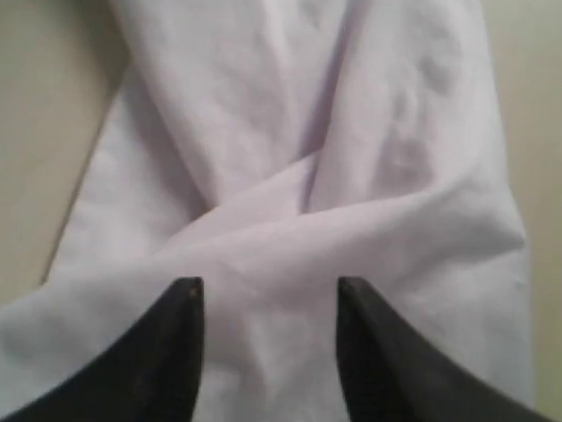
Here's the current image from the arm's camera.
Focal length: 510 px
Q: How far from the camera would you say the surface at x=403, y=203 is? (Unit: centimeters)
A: 21.2 centimeters.
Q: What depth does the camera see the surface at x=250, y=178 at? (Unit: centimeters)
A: 20.3 centimeters.
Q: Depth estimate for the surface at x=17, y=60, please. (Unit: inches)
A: 7.6 inches.
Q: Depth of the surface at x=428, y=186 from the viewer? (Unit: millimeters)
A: 206 millimeters.
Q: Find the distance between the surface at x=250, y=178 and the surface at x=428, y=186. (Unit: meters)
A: 0.071 meters.
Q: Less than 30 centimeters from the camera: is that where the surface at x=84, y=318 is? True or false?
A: True.
